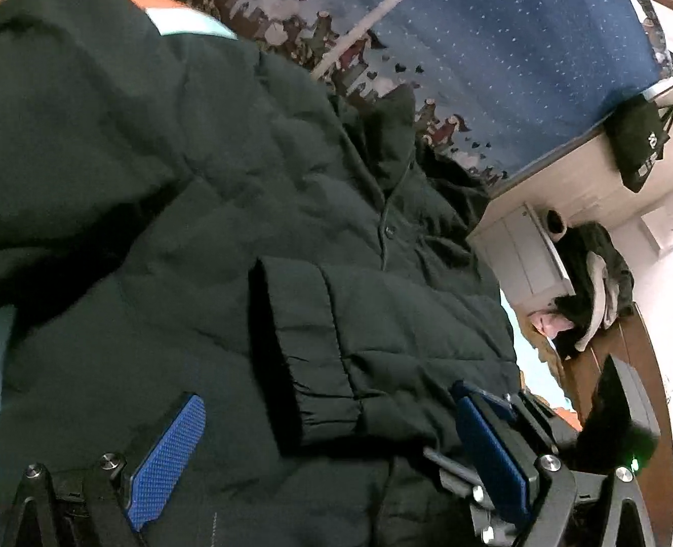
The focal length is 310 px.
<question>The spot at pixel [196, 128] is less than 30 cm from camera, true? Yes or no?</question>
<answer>Yes.</answer>
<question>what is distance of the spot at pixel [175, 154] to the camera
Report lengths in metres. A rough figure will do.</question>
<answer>0.15</answer>
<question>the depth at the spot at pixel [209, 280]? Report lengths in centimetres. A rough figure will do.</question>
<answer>18</answer>
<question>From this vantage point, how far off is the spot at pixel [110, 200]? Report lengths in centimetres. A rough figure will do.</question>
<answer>11</answer>
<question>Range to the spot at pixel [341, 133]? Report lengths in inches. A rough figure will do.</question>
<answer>11</answer>
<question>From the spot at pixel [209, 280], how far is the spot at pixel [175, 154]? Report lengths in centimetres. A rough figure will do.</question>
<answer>8</answer>
